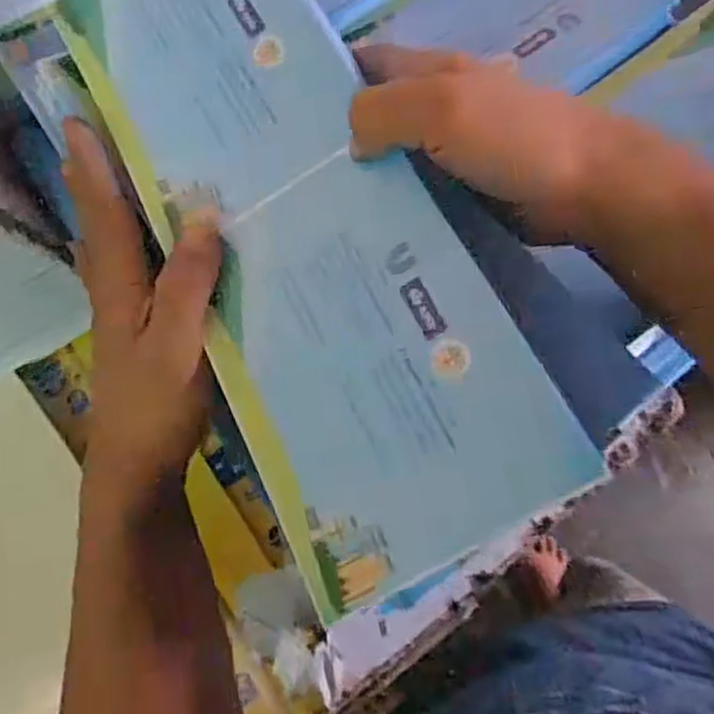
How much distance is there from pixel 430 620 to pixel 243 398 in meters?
0.32

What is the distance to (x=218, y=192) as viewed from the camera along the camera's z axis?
306mm

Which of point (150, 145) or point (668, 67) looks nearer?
point (150, 145)

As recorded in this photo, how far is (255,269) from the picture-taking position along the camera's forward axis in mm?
294

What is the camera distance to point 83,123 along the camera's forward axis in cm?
33.2

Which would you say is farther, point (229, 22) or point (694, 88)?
point (694, 88)

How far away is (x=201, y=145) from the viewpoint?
12.19 inches

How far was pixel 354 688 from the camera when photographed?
52.6cm

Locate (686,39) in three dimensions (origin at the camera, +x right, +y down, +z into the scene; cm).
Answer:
(17.0, -16.7, 37.3)

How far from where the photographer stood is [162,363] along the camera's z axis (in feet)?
0.98

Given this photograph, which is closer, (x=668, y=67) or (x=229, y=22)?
(x=229, y=22)

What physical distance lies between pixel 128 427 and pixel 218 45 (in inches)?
6.66

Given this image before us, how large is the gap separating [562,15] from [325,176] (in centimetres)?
18.6

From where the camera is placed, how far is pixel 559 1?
380 millimetres

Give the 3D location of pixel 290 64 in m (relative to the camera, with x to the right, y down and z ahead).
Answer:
(-0.029, -0.125, 0.296)

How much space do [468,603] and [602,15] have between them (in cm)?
39.2

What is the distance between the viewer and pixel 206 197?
1.007 feet

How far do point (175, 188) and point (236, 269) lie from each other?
0.05 metres

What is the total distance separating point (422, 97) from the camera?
249 millimetres

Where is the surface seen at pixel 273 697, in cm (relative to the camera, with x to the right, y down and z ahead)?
(-5.8, 21.7, 52.1)

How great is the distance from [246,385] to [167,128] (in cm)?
12.4
